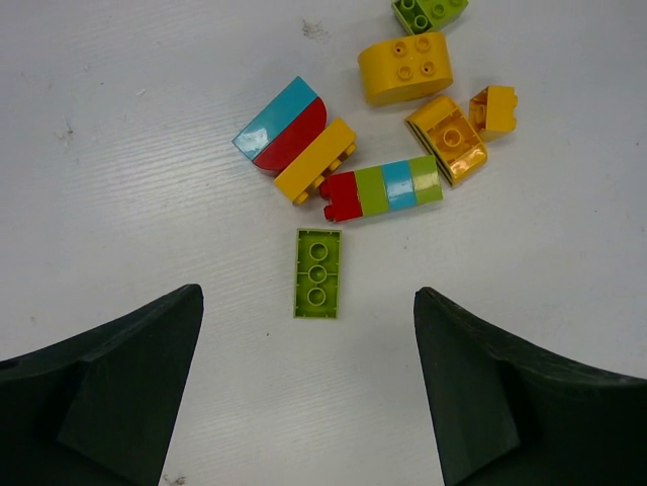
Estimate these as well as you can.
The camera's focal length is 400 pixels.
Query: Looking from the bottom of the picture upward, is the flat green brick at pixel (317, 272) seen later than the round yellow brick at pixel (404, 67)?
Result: no
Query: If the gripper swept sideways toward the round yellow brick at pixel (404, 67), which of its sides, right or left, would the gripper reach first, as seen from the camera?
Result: left
